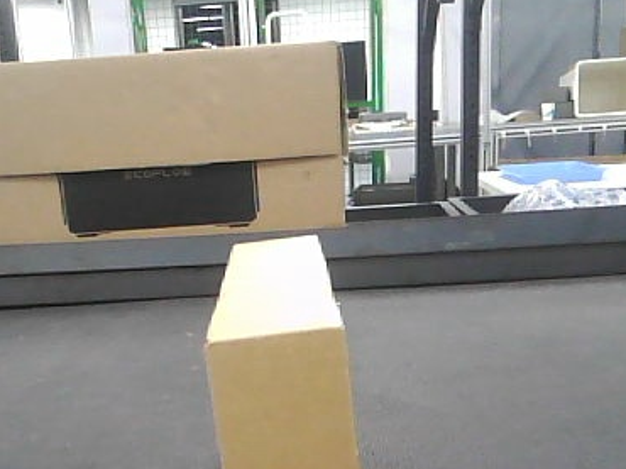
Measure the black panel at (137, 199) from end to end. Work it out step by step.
Real span: about 24.2 cm
Edges: (63, 204), (255, 192)
Span in the image = sqrt((255 - 63)^2 + (204 - 192)^2) = 192 px
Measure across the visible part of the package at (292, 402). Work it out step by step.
Real span: about 5.2 cm
Edges: (213, 412), (353, 396)
Span in the image = sqrt((353 - 213)^2 + (412 - 396)^2) = 141 px
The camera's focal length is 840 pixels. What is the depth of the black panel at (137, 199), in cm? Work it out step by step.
Depth = focal length * real span / span in the image = 840 * 24.2 / 192 = 105.9 cm
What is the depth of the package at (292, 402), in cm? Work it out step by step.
Depth = focal length * real span / span in the image = 840 * 5.2 / 141 = 31.0 cm
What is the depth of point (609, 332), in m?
0.774
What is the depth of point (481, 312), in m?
0.876
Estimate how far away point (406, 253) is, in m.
1.004
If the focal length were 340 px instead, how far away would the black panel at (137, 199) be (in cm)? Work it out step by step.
Depth = focal length * real span / span in the image = 340 * 24.2 / 192 = 42.9 cm
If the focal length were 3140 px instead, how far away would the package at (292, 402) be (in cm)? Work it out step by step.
Depth = focal length * real span / span in the image = 3140 * 5.2 / 141 = 115.8 cm
